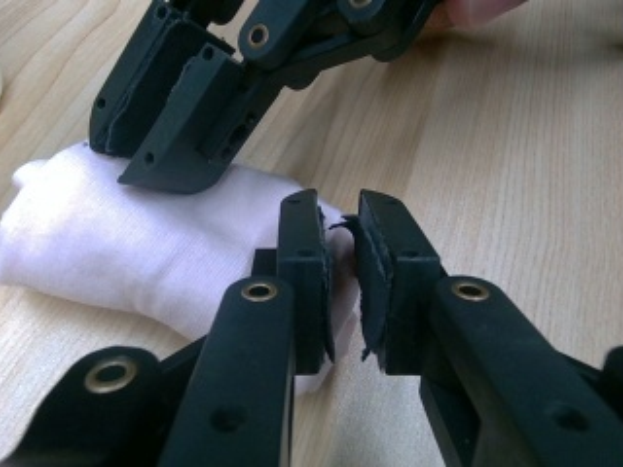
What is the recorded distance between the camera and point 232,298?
0.068 metres

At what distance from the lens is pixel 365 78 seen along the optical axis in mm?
176

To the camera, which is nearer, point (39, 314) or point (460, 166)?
point (39, 314)

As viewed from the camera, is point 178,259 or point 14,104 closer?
point 178,259

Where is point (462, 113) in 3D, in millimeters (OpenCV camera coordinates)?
(61, -48, 170)

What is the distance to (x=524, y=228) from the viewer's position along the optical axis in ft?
0.473

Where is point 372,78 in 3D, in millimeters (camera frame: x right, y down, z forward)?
(26, -65, 176)

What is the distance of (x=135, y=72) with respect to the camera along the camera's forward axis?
0.100 metres

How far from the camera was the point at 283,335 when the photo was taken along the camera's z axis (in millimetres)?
60

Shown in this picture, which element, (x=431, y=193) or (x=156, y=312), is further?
(x=431, y=193)

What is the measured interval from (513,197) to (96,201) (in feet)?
0.437

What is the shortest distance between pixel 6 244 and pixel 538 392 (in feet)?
0.374

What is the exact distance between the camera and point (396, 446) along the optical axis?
0.108m

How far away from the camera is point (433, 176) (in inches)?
6.01

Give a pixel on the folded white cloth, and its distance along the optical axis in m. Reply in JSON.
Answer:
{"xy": [119, 242], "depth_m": 0.101}

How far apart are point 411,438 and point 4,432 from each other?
102mm

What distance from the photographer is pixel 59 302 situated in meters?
0.120

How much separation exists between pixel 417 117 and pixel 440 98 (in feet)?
0.053
